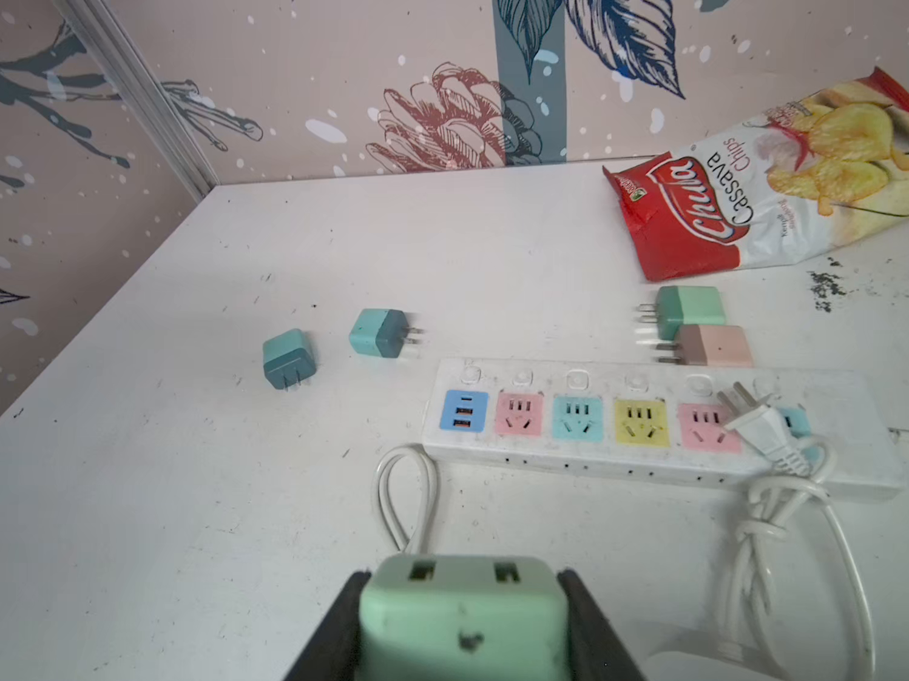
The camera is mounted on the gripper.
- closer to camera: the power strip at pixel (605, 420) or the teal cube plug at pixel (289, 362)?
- the power strip
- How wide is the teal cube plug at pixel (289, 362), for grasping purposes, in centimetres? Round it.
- 5 cm
